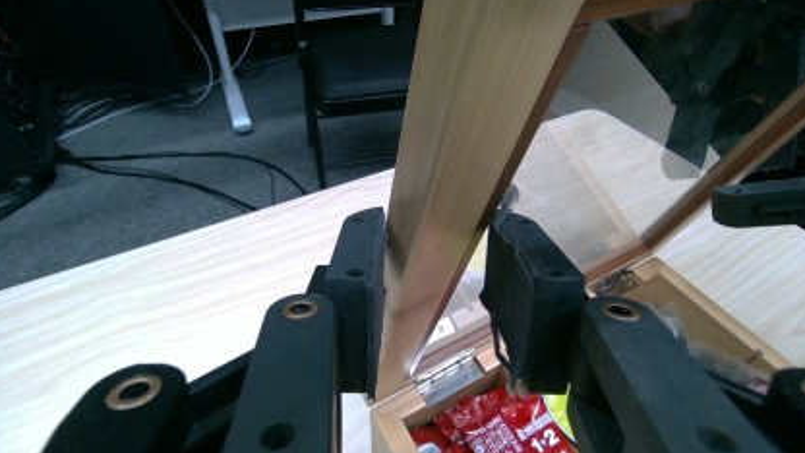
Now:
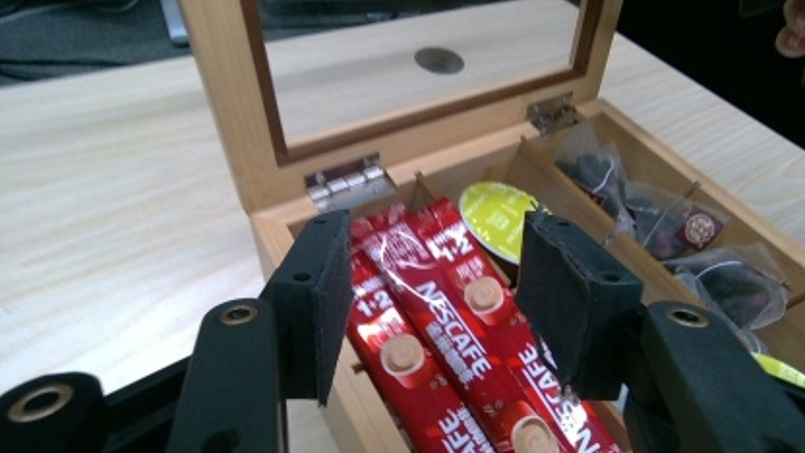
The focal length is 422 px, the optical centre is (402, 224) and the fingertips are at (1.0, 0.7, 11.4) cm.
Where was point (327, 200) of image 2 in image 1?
[429, 386]
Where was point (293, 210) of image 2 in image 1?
[405, 402]
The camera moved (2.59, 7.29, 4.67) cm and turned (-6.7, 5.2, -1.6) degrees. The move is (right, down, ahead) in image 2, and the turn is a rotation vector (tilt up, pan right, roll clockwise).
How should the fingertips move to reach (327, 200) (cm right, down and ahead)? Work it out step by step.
Same point in image 1: (429, 386)
Lens distortion: small
Without the rotation = (429, 386) rotated by (6.7, -5.2, 1.6) degrees = (387, 332)
Shift in y = 332 - 200 = 132 px
Pixels from centre = 332 - 224 = 108 px
Depth = (focal length * move down - pixels from centre * move ahead) / shift = (422 * 7.29 - 108 * 4.67) / 132 = (3076.38 - 504.36) / 132 = 2572.02 / 132 = 19.5 cm
Right of the camera = (x - centre x) * depth / focal length = (327 - 402) * 19.5 / 422 = -3.5 cm
Down from the camera = (y - centre y) * depth / focal length = (200 - 224) * 19.5 / 422 = -1.1 cm
From the fingertips = (right, down, depth) - fingertips = (-3.5, -1.1, 19.5) - (1.0, 0.7, 11.4) = (-4.5, -1.8, 8.1) cm
Between the fingers? no
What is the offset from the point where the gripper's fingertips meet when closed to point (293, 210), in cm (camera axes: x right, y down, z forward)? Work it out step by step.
Same point in image 1: (405, 402)
Lens distortion: small
Without the rotation = (405, 402) rotated by (6.7, -5.2, 1.6) degrees = (363, 346)
Shift in y = 346 - 210 = 136 px
Pixels from centre = 346 - 224 = 122 px
Depth = (focal length * move down - pixels from centre * move ahead) / shift = (422 * 7.29 - 122 * 4.67) / 136 = (3076.38 - 569.74) / 136 = 2506.64 / 136 = 18.4 cm
Right of the camera = (x - centre x) * depth / focal length = (293 - 402) * 18.4 / 422 = -4.8 cm
Down from the camera = (y - centre y) * depth / focal length = (210 - 224) * 18.4 / 422 = -0.6 cm
From the fingertips = (right, down, depth) - fingertips = (-4.8, -0.6, 18.4) - (1.0, 0.7, 11.4) = (-5.8, -1.3, 7.0) cm
Between the fingers? no
